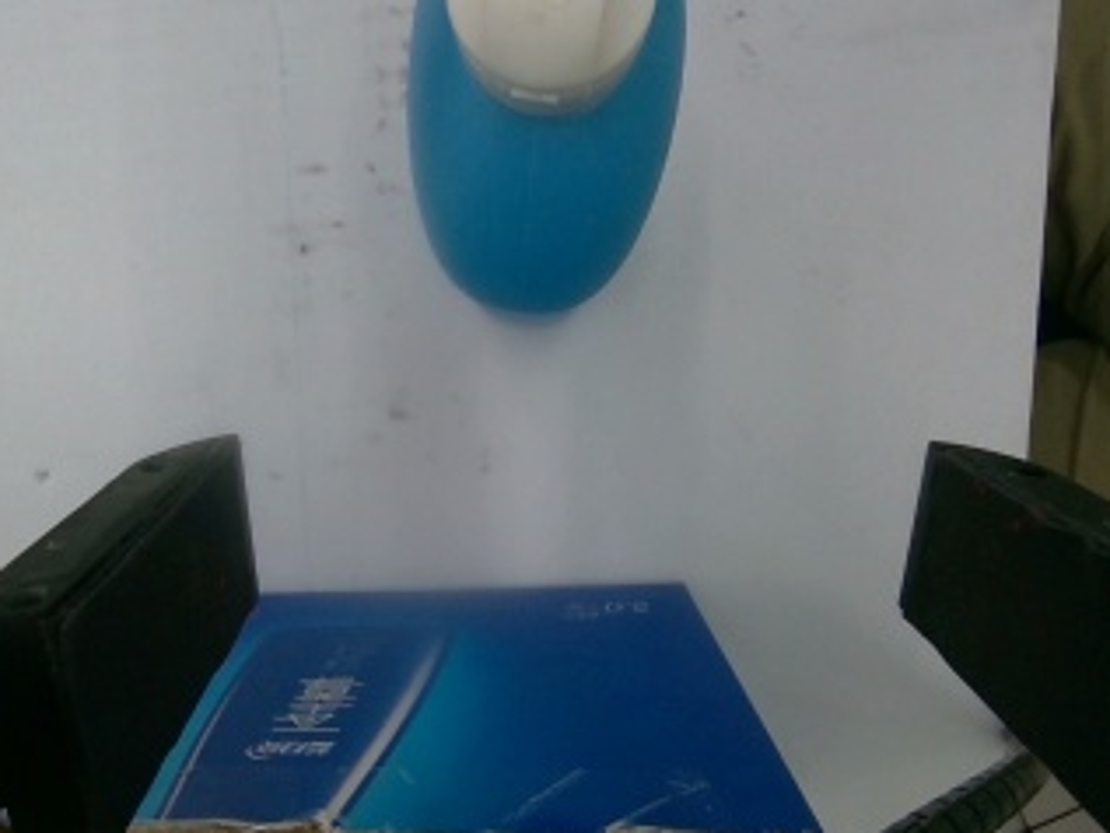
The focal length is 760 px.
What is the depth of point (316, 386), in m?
0.319
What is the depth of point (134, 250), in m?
0.316
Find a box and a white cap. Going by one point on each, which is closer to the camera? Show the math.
Box: at (491, 712), depth ≈ 21.3 cm
White cap: at (547, 47), depth ≈ 11.9 cm
Comparison: 11.9 < 21.3
Closer to the camera: white cap
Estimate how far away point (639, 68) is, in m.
0.132
